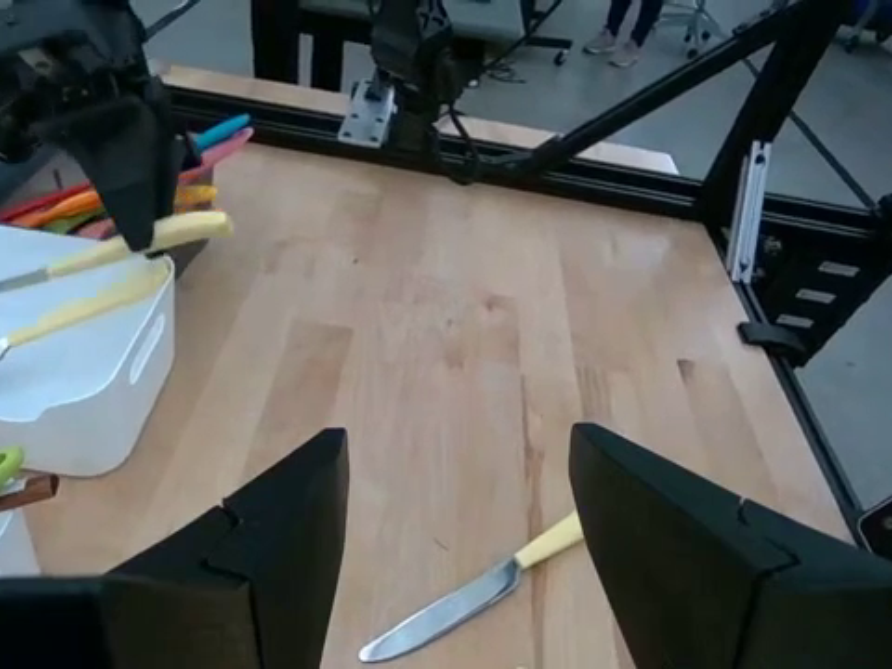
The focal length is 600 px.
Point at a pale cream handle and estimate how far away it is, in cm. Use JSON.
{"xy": [123, 294], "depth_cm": 38.4}
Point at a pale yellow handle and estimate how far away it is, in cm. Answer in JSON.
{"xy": [565, 532], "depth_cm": 37.0}
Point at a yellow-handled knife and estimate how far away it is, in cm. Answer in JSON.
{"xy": [181, 229], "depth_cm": 34.2}
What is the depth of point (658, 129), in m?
3.044
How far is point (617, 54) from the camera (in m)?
3.737
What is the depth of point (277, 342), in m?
0.469
